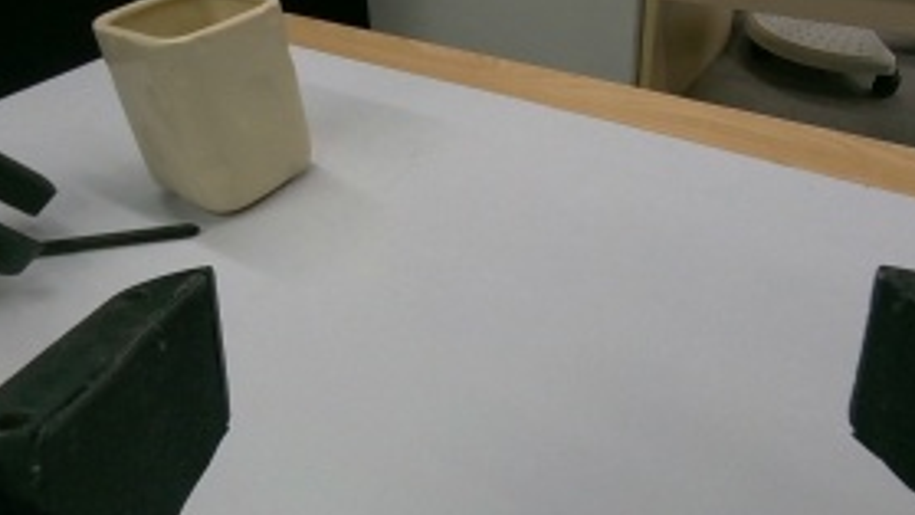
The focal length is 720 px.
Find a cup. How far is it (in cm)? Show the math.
Pixel: (208, 100)
Edges: (132, 126), (292, 66)
Size in the image = sqrt((292 - 132)^2 + (126 - 66)^2) = 171 px
Actual size: about 9.5 cm
Depth = focal length * actual size / size in the image = 720 * 9.5 / 171 = 40.0 cm
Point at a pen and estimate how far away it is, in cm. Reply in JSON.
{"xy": [113, 241], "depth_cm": 39.7}
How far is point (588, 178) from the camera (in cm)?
42.2
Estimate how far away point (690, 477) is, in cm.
25.8
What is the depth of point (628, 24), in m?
1.526
